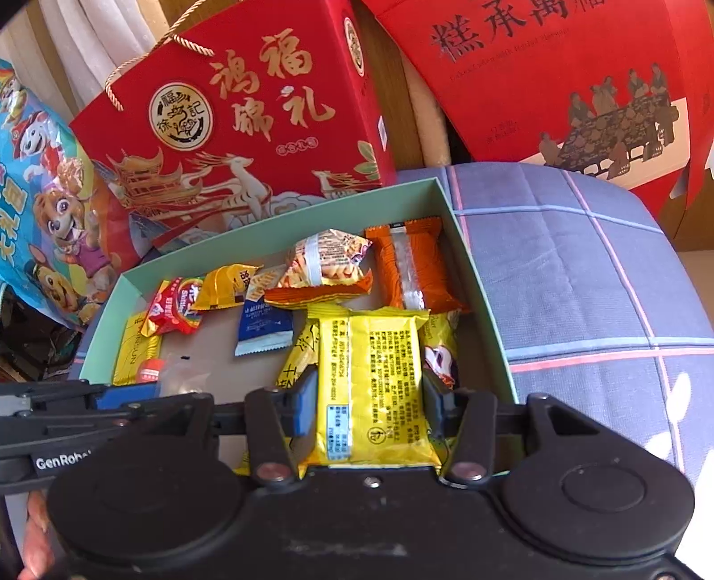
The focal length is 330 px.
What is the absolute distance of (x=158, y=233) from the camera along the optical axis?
0.362 meters

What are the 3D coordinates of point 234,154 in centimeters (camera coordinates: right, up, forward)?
(-12.5, 13.0, 26.9)

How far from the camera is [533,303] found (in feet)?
0.784

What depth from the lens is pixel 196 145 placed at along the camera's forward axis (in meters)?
0.260

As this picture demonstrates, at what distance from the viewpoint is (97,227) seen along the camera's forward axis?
36.1cm

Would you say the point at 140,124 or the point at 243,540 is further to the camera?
the point at 140,124

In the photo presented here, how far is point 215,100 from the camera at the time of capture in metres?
0.223

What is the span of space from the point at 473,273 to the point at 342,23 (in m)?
0.216

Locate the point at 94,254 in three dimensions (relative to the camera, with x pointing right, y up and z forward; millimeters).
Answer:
(-416, 62, 373)

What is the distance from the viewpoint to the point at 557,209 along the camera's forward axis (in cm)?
30.3

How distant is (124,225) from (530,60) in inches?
22.52

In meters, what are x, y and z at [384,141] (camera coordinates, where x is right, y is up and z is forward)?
(0.016, 0.165, 0.330)

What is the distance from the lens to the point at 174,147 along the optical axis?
26.0cm

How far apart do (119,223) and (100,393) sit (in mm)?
356

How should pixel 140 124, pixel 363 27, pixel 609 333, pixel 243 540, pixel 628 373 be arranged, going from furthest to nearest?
pixel 363 27 → pixel 140 124 → pixel 609 333 → pixel 628 373 → pixel 243 540

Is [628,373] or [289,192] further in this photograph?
[289,192]

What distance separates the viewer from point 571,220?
0.953 feet

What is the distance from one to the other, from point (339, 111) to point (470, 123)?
0.182m

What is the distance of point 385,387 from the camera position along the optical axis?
4.69 inches

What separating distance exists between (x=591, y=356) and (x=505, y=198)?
0.638 feet

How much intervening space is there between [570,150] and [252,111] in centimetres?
37.6

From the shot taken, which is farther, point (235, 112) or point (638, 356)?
point (235, 112)

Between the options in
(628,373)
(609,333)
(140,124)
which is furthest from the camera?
(140,124)
